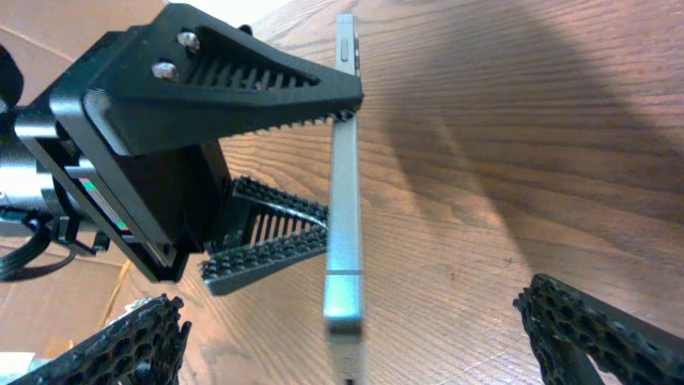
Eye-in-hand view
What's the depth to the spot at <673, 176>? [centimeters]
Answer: The spot at <673, 176> sits about 16.9 cm away.
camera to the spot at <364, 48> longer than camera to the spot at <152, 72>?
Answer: yes
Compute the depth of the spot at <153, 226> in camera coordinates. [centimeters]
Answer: 12.9 cm, roughly.
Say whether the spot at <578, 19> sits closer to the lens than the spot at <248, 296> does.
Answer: yes
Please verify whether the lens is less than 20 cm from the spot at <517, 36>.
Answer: no
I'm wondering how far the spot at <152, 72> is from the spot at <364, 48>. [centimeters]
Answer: 33.7 cm or so.
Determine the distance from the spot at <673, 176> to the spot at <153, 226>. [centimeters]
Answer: Approximately 23.8 cm.
